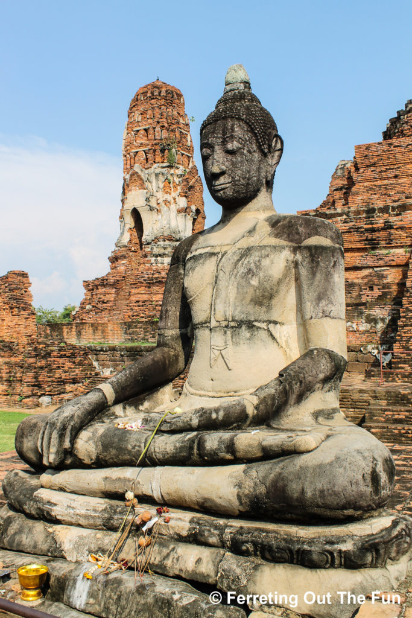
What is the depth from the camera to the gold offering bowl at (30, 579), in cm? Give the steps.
Edge pixels: (32, 564), (32, 600)
Physical size across the view ≈ 17.4 cm
Apparent size = 600 - 564 = 36 px
Focal length ≈ 560 px
Depth = focal length × physical size / apparent size = 560 × 17.4 / 36 = 270.7 cm
